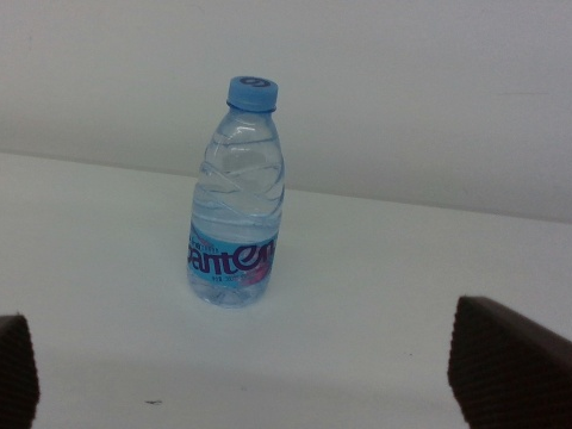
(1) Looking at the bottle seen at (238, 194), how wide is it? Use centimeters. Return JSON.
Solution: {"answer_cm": 5.9}
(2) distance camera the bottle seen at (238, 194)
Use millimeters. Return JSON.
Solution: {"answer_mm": 345}
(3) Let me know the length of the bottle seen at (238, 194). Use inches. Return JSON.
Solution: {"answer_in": 6.3}
